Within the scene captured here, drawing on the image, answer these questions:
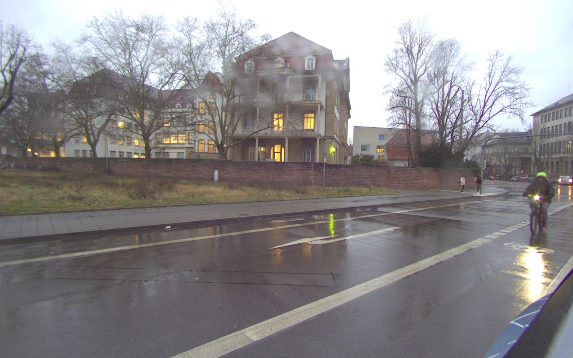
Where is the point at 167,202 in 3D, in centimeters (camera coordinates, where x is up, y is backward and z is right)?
(-101, -1150, -447)

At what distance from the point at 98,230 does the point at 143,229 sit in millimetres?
1014

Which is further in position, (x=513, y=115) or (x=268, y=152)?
(x=268, y=152)

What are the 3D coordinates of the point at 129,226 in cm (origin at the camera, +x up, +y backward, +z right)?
(-127, -772, -399)

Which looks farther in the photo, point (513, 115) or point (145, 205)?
point (513, 115)

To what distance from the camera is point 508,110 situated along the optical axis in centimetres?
3200

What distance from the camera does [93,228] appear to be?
7.22m

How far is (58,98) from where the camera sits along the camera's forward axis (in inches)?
1417

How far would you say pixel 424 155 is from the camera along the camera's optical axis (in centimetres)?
3356

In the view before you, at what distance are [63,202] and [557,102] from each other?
350 ft

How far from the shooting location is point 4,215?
8.18 meters

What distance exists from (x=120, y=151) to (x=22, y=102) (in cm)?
2224

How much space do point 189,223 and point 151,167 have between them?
102 ft

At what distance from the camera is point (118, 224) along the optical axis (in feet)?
25.5

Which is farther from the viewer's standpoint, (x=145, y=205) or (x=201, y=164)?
(x=201, y=164)

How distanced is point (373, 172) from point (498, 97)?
17.7 m

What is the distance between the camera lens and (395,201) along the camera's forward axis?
16.6 metres

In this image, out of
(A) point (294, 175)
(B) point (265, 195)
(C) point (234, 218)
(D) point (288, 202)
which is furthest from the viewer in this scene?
(A) point (294, 175)

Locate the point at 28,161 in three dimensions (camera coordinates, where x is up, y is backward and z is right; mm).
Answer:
(2402, -53369, -45845)

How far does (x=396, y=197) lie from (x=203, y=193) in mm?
11682

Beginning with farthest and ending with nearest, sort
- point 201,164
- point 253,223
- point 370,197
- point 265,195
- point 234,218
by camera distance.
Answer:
point 201,164, point 370,197, point 265,195, point 234,218, point 253,223

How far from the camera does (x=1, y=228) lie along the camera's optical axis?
6.79 m

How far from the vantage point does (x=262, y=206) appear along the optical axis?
39.8ft
